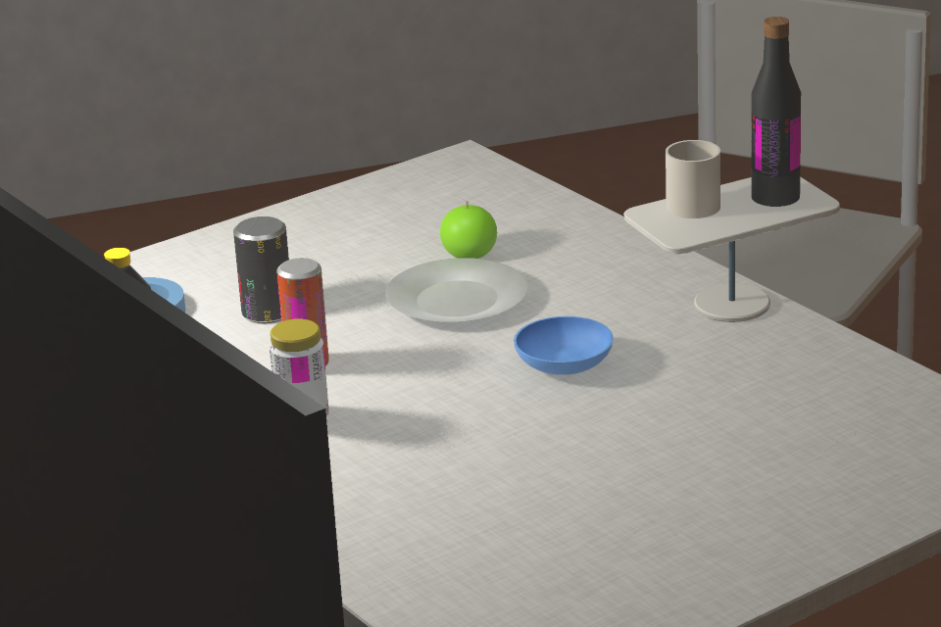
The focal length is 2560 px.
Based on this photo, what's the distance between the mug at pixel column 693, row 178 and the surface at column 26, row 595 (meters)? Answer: 0.94 m
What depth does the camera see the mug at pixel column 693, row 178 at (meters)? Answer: 3.10 m
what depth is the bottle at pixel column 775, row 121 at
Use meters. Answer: 3.09 m
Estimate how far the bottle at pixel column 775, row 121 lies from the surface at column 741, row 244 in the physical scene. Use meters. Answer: 1.35 m
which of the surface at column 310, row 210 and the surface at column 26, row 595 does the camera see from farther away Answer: the surface at column 310, row 210
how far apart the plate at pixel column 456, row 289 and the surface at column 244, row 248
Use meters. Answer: 0.28 m
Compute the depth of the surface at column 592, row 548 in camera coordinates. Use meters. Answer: 2.72 m
